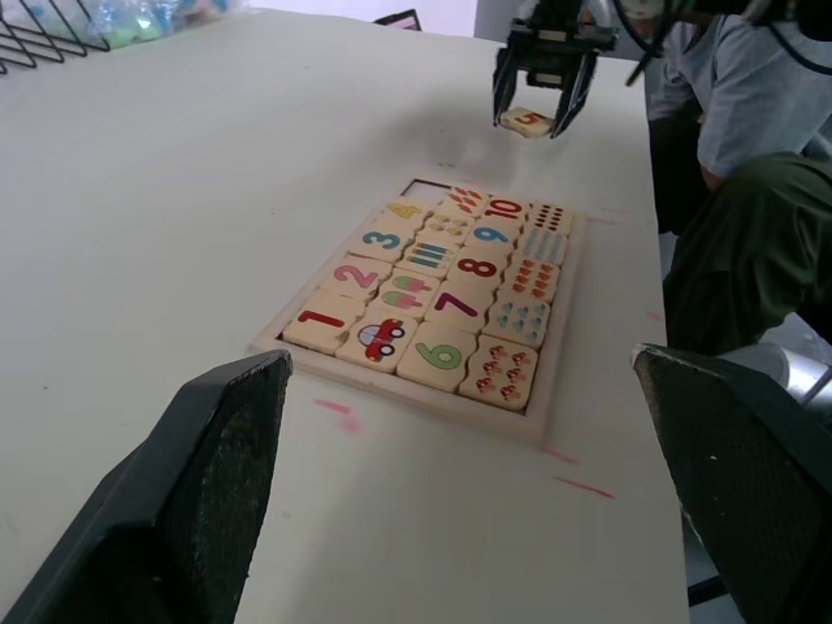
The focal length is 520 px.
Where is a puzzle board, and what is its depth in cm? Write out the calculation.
Pixel: (437, 311)
Edge pixels: (331, 257), (563, 330)
Size in pixels = √((563 - 331)² + (330 - 257)²) = 243 px
Real size ≈ 12.7 cm
Depth = focal length × real size / size in pixels = 520 × 12.7 / 243 = 27.2 cm
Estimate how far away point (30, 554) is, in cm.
15.4
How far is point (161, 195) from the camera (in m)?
0.326
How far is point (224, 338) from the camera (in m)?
0.231
